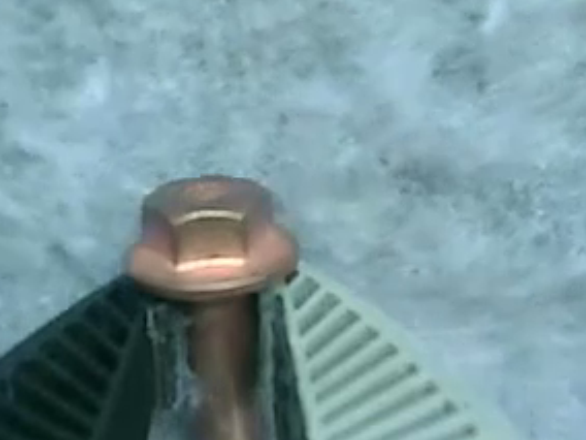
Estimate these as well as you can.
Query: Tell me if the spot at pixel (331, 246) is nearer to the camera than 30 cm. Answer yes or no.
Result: Yes
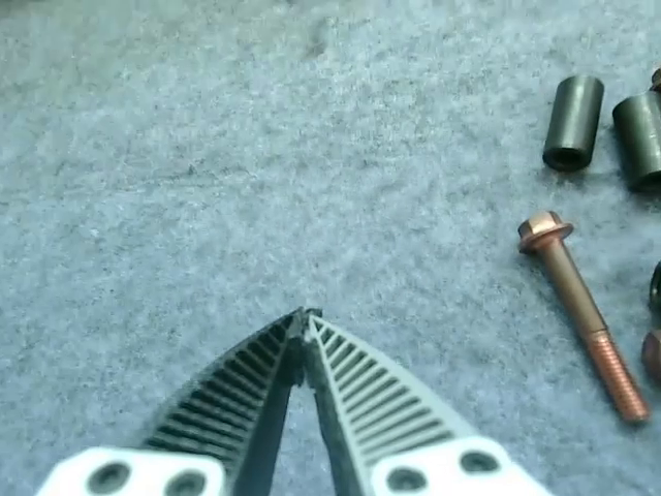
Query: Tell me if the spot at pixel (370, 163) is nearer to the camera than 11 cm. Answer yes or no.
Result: No
